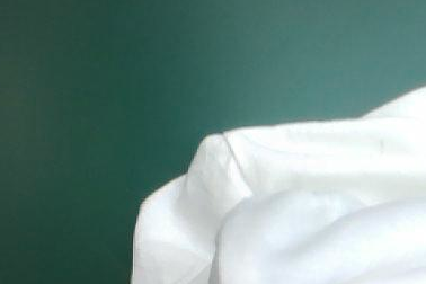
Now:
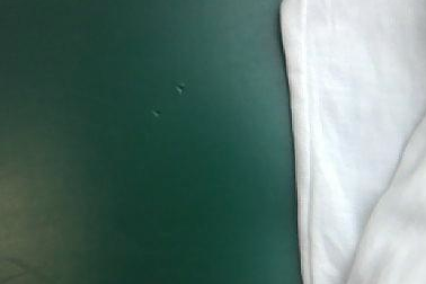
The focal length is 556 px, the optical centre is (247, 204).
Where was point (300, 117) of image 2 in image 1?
out of view
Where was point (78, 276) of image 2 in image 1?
out of view
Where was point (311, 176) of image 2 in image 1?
out of view
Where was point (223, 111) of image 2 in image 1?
out of view
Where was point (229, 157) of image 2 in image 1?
out of view
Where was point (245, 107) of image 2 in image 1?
out of view
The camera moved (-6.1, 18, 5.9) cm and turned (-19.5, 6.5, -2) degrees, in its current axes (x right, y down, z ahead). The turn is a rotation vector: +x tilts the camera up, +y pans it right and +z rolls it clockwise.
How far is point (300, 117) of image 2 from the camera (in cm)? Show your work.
Match in image 1: out of view, so can't triangulate
Depth ≈ 22.0 cm
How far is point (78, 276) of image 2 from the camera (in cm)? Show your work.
Match in image 1: out of view, so can't triangulate
Depth ≈ 22.9 cm
